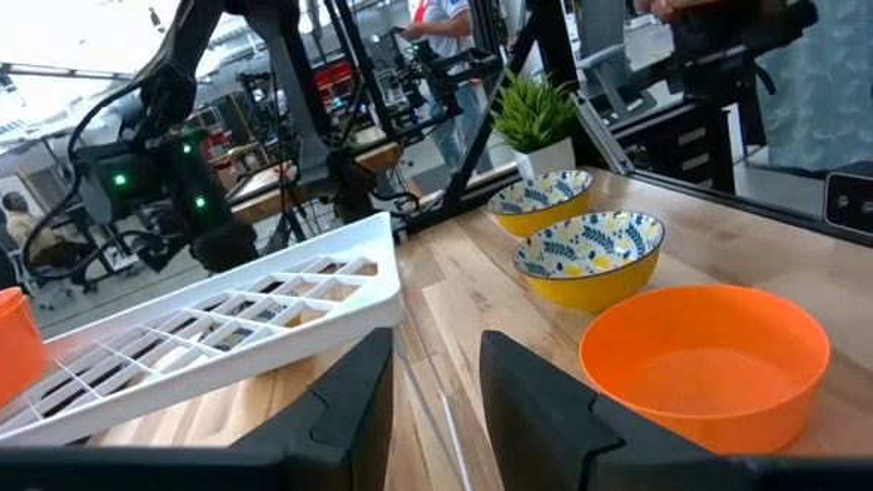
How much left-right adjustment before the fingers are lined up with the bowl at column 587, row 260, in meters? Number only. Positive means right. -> 0.17
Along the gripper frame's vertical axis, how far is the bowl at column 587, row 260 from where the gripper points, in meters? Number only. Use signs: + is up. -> -0.09
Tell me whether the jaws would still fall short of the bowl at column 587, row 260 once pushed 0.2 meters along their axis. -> Yes
